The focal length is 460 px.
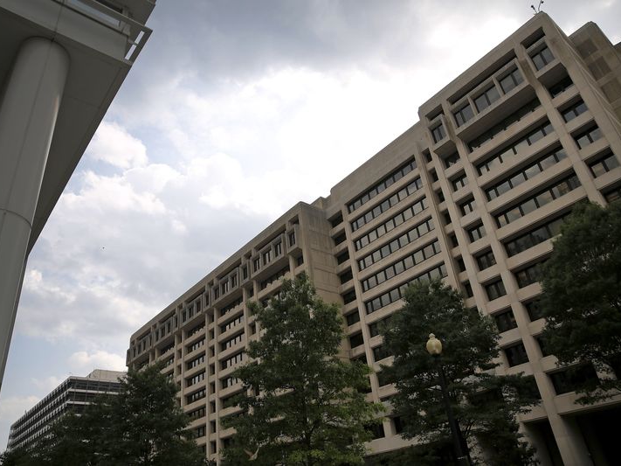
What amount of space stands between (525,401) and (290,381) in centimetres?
1312

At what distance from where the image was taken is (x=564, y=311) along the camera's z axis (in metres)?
23.0

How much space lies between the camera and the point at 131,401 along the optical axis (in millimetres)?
30638

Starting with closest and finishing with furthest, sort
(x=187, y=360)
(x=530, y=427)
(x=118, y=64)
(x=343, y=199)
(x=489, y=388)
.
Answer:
(x=118, y=64) → (x=489, y=388) → (x=530, y=427) → (x=343, y=199) → (x=187, y=360)

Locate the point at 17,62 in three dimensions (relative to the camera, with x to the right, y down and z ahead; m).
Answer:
(-7.44, -4.33, 11.37)

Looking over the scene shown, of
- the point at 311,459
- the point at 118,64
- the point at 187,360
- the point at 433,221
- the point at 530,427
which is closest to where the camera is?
the point at 118,64

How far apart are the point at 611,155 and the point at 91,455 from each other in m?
43.0

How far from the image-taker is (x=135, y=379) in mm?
31589

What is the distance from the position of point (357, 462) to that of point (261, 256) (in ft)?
141

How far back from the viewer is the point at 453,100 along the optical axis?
152 ft

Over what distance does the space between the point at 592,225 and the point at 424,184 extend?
24.4 m

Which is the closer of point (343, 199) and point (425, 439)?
point (425, 439)

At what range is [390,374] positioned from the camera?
1063 inches

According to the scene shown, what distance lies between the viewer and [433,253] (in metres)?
44.3

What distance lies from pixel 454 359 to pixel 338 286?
96.3 ft

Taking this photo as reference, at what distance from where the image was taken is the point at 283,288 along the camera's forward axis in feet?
86.0

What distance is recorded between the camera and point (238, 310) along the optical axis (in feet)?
211

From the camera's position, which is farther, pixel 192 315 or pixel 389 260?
pixel 192 315

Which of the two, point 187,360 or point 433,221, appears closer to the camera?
point 433,221

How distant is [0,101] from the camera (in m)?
11.7

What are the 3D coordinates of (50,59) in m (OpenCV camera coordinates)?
(-6.74, -4.48, 11.62)

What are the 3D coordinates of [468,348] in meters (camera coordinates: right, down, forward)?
(8.74, 6.39, 25.61)

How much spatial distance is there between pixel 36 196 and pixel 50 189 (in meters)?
5.58
